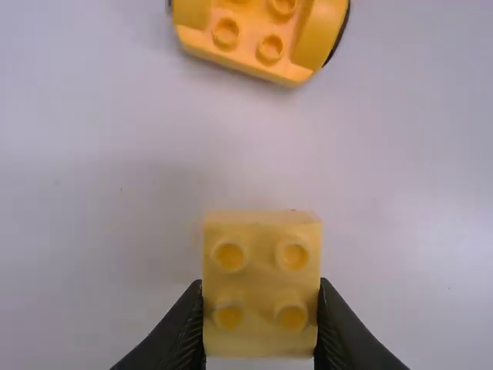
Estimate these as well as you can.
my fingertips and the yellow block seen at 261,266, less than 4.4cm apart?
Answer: Yes
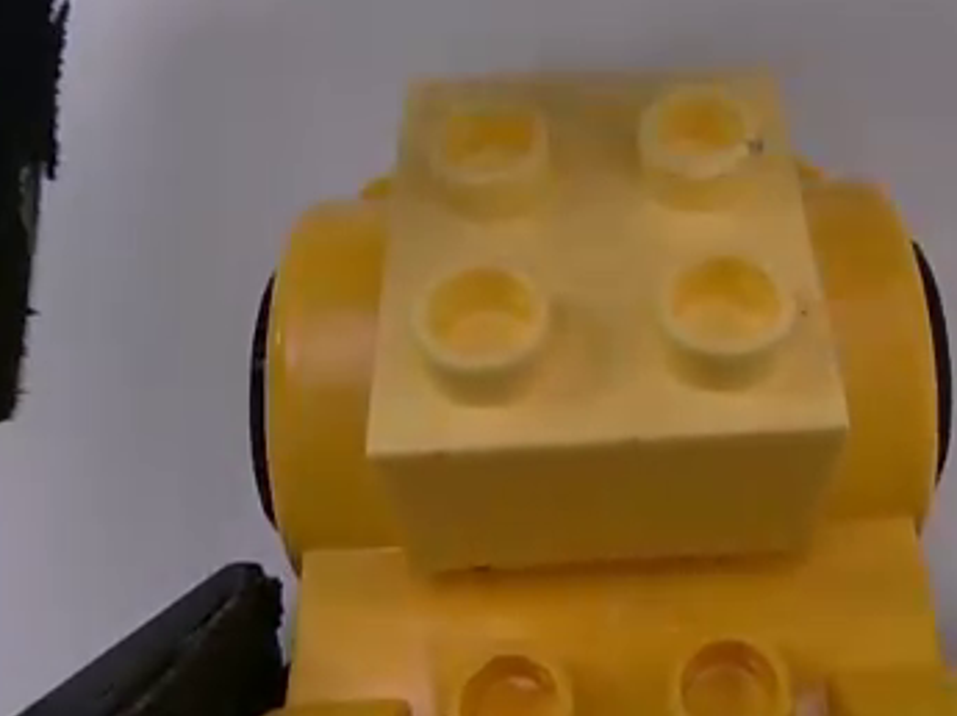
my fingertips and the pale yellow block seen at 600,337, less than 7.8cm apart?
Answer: Yes
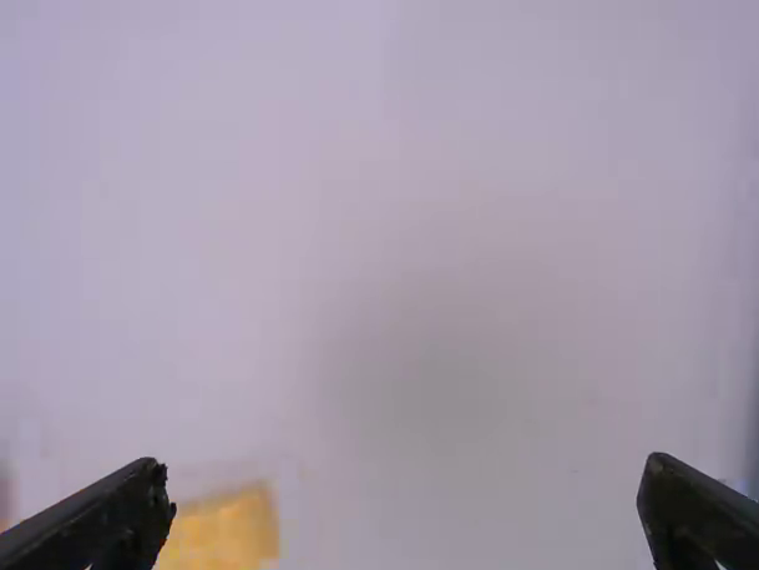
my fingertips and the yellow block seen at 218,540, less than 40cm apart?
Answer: Yes
